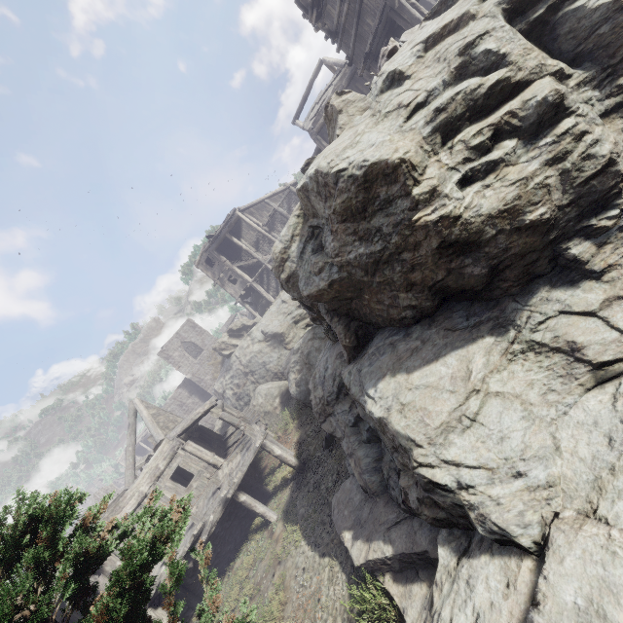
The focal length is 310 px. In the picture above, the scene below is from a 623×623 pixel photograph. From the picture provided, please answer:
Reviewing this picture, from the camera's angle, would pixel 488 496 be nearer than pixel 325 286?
Yes

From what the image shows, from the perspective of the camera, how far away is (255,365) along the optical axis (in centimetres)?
2619

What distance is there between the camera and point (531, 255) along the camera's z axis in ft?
14.8

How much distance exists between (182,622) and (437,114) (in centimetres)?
903

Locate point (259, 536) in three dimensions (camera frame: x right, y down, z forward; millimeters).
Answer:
(-2175, 9410, 13008)

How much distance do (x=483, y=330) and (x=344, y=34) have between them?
16.0m

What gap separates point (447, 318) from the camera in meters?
5.52

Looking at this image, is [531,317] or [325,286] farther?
[325,286]

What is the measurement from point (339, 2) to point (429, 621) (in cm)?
1921

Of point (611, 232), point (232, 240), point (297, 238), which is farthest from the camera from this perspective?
point (232, 240)

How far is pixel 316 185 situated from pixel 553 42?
3976 mm

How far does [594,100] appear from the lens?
14.2ft

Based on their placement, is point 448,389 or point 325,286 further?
point 325,286

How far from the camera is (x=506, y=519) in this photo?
370 cm

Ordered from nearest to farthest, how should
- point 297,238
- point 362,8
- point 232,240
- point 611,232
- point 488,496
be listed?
1. point 488,496
2. point 611,232
3. point 297,238
4. point 362,8
5. point 232,240

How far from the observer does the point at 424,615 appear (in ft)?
15.1

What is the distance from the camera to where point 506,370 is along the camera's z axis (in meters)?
4.66

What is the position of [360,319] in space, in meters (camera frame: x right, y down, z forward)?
(1.13, 0.19, 7.15)

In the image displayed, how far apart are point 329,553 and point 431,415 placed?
682 cm

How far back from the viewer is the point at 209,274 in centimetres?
3131

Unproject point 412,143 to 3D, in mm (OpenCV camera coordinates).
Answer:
(1510, -2516, 4668)

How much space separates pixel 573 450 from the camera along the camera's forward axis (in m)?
3.74

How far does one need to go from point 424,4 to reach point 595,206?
74.5 ft
